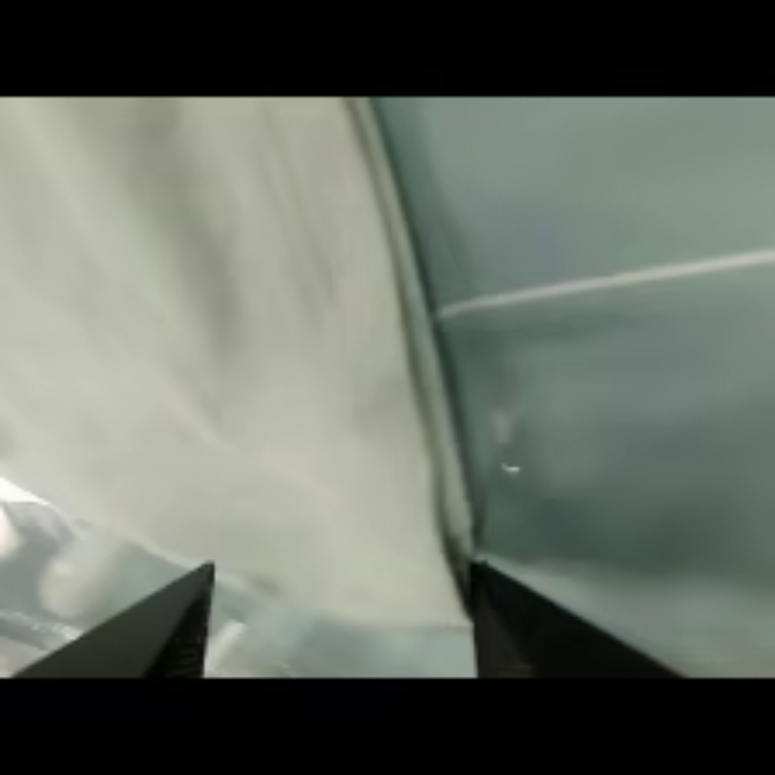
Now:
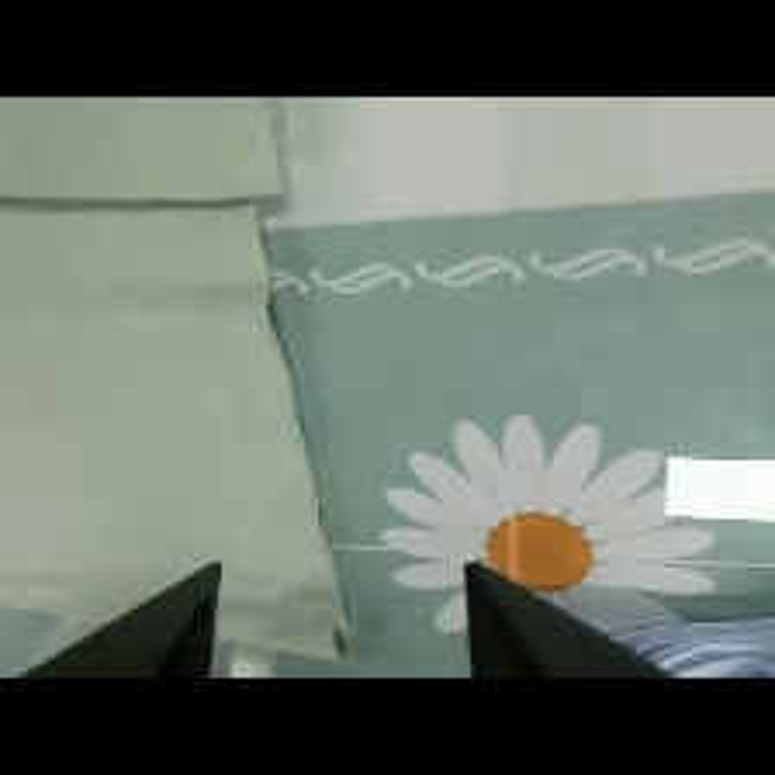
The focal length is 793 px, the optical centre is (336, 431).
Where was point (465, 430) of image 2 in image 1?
out of view
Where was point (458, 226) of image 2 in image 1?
out of view
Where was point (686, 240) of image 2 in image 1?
out of view
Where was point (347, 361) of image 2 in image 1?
out of view
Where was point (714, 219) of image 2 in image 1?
out of view
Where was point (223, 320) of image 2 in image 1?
out of view
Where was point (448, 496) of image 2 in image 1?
out of view
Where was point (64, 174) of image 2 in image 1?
out of view
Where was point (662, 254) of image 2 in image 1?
out of view
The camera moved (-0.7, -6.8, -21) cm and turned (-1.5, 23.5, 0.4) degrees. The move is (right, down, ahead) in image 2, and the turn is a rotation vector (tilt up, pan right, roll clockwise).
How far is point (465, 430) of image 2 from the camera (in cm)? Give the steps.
Same point in image 1: out of view, so can't triangulate
Depth ~ 28.6 cm
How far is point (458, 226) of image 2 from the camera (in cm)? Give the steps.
Same point in image 1: out of view, so can't triangulate
Depth ~ 24.9 cm
